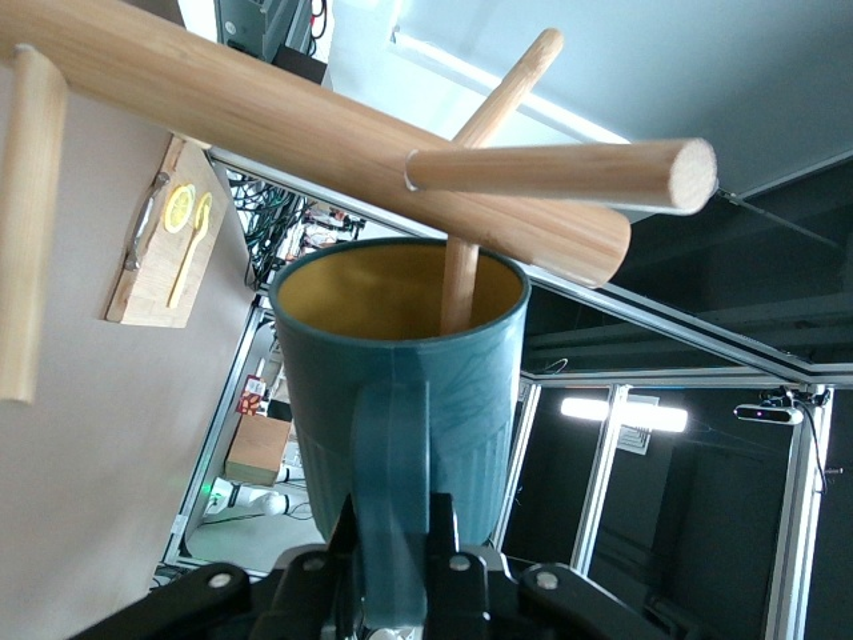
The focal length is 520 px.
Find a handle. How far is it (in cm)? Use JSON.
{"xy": [392, 414], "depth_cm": 11.3}
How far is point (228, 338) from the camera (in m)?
1.59
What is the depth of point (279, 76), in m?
0.13
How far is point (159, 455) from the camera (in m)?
1.13
